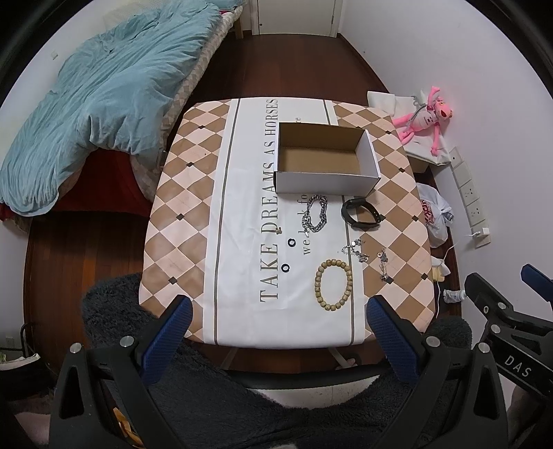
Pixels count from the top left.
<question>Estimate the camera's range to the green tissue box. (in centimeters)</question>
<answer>not in this picture</answer>
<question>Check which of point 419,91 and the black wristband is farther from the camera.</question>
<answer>point 419,91</answer>
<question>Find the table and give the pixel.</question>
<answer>183,214</answer>
